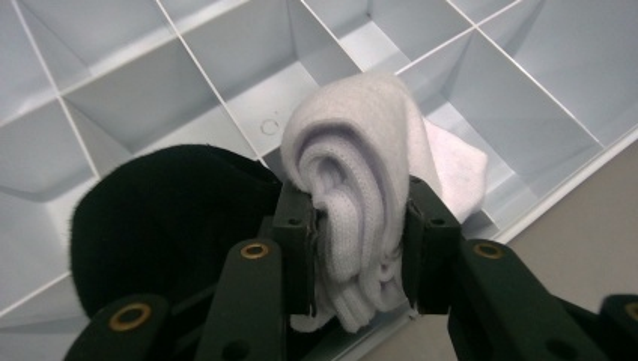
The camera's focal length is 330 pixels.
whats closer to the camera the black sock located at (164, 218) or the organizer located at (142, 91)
the black sock
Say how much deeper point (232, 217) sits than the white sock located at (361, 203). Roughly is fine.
approx. 3 cm
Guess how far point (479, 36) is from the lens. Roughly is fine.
approx. 16 cm
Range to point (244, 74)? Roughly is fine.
approx. 20 cm
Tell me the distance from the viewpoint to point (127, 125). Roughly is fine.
approx. 18 cm
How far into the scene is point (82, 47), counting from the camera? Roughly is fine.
approx. 21 cm
